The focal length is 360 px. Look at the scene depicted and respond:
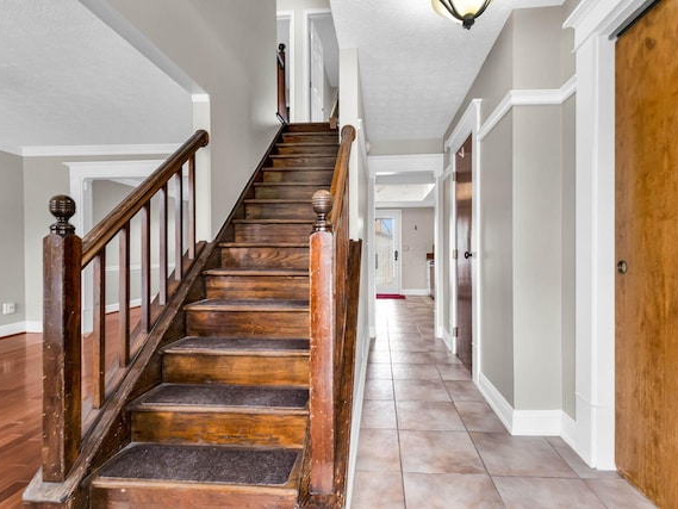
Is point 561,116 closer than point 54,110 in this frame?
Yes

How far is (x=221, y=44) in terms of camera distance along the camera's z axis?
8.13 ft

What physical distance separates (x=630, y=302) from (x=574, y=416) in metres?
0.71

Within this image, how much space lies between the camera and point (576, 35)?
182 centimetres

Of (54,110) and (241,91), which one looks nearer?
(241,91)

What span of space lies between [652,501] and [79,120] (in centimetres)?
524

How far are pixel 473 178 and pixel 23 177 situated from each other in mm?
5506

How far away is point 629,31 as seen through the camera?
5.21ft

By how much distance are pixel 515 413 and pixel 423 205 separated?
6.93m

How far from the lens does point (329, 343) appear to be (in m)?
1.18

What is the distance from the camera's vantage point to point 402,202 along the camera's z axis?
8510 millimetres

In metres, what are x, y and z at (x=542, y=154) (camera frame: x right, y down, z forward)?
(1.17, -0.57, 2.03)

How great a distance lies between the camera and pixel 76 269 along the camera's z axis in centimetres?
133

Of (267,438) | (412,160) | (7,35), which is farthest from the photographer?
(412,160)

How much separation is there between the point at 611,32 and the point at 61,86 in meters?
3.82

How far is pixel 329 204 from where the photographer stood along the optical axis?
1234 mm

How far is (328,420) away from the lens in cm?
117

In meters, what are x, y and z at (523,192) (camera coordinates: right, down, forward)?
(1.07, -0.36, 2.05)

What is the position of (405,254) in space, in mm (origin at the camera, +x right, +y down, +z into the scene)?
(1676, 1, 8942)

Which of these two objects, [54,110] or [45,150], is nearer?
[54,110]

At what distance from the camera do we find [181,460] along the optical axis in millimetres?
1421

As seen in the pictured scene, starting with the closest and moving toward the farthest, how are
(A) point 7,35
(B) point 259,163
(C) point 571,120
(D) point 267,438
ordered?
(D) point 267,438 < (C) point 571,120 < (A) point 7,35 < (B) point 259,163

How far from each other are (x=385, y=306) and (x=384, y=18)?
17.4 feet
